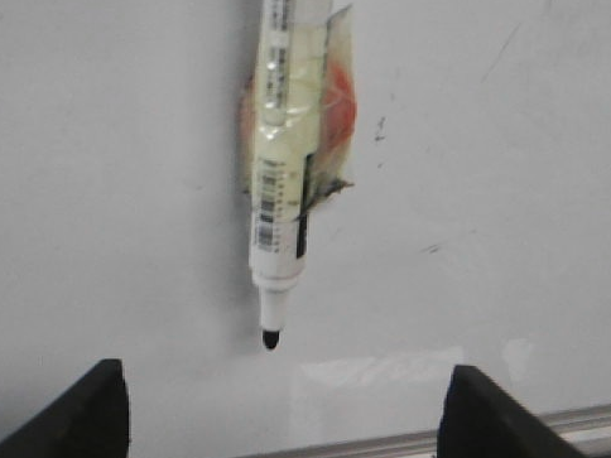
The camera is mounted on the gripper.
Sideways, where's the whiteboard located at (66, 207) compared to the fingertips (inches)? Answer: Left: 2.3 in
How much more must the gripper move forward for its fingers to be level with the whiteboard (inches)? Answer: 2.5 in
